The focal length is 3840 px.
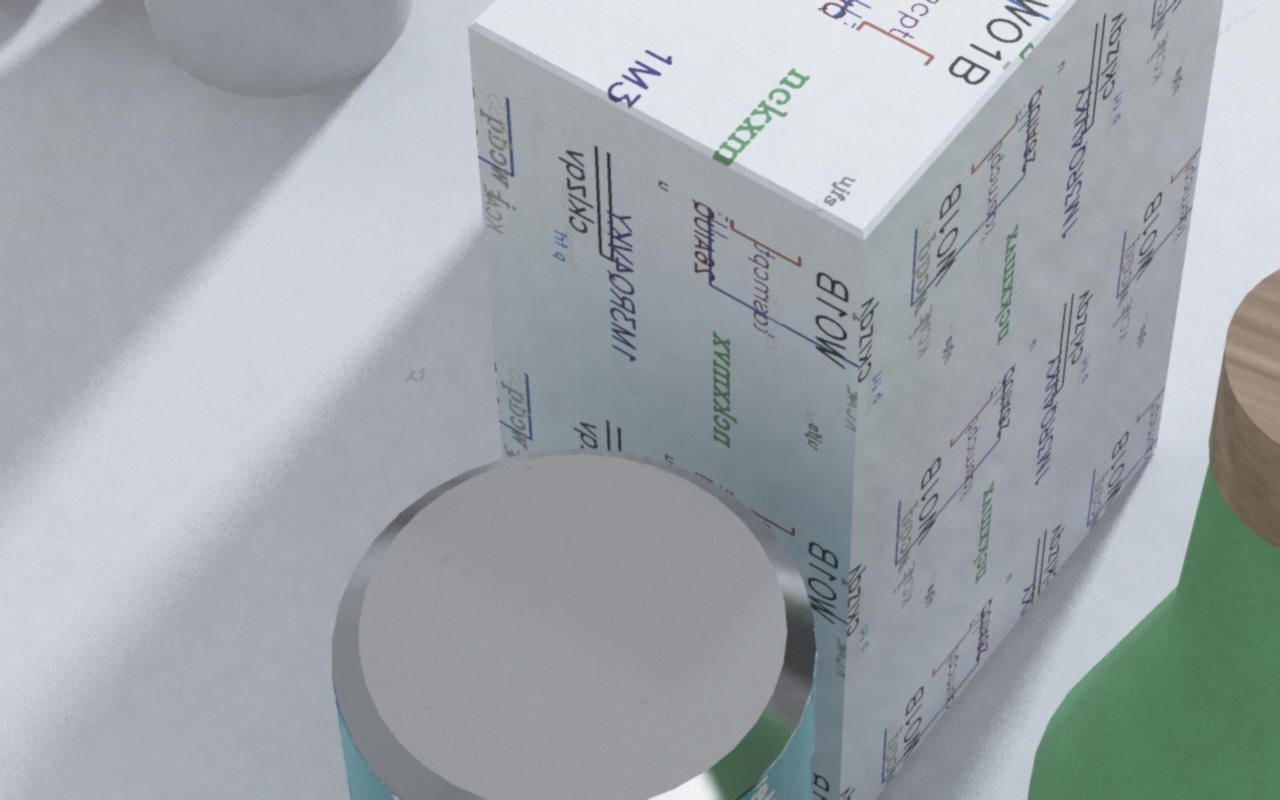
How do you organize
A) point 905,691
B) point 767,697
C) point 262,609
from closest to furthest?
1. point 767,697
2. point 905,691
3. point 262,609

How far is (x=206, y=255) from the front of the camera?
717 millimetres

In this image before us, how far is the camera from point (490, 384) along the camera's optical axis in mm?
697

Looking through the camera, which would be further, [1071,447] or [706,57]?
[1071,447]

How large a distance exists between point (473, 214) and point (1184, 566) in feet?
0.988

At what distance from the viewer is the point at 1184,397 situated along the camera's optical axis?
69.2 cm

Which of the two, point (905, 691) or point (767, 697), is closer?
point (767, 697)

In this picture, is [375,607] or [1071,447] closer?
[375,607]

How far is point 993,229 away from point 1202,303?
0.162 meters

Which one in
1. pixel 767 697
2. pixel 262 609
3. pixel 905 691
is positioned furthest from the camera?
pixel 262 609

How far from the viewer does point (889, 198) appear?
0.513 meters

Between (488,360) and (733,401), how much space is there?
14.8cm

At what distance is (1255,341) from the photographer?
408 mm

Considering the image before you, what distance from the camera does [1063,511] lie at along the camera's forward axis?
654 mm

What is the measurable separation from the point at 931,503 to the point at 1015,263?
0.043m

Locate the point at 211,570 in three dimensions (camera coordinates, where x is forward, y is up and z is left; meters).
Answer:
(0.674, -0.030, 0.075)

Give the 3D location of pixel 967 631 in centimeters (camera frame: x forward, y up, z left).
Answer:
(64.0, -3.9, -5.5)

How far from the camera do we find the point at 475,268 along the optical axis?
0.714 m

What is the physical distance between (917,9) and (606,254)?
0.058m

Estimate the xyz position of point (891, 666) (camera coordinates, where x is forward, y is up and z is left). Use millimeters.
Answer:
(613, -43, -40)

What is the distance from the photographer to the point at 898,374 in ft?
1.797

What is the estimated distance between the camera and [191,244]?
0.718 metres

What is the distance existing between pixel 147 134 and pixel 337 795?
15.4cm
